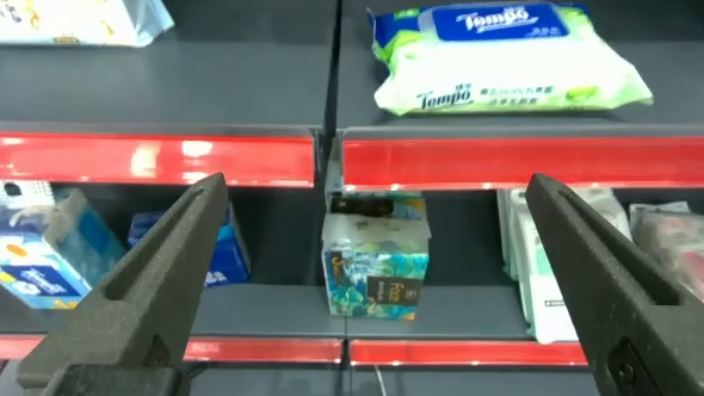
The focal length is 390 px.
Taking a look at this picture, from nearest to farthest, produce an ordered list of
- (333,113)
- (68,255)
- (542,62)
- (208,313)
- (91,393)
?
(91,393)
(542,62)
(333,113)
(68,255)
(208,313)

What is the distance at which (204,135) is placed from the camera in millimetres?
308

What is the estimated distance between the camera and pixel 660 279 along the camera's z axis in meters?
0.081

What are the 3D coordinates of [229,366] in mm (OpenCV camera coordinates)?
(-302, 416, 963)

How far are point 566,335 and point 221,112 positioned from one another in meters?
0.570

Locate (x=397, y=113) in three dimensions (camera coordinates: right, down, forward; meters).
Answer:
(0.035, -0.065, 0.307)

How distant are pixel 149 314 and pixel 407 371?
3.153 ft

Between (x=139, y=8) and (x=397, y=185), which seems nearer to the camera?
(x=397, y=185)

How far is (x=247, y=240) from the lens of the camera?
738 mm

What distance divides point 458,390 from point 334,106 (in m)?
0.817

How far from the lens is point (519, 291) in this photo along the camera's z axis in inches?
26.19

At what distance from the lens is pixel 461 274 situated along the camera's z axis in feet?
2.277

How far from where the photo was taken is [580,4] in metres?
0.453

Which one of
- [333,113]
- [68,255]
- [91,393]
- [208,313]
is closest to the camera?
[91,393]

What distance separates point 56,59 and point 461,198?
0.673m

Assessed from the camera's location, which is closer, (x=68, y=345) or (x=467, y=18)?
(x=68, y=345)

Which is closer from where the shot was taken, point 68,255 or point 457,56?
point 457,56

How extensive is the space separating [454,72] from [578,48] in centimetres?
9.2

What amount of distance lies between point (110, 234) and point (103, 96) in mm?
373

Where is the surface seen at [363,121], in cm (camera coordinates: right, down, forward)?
(0.9, -6.1, 31.5)

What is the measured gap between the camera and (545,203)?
4.56 inches

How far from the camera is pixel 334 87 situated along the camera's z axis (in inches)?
14.60

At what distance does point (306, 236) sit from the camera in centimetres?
74.4
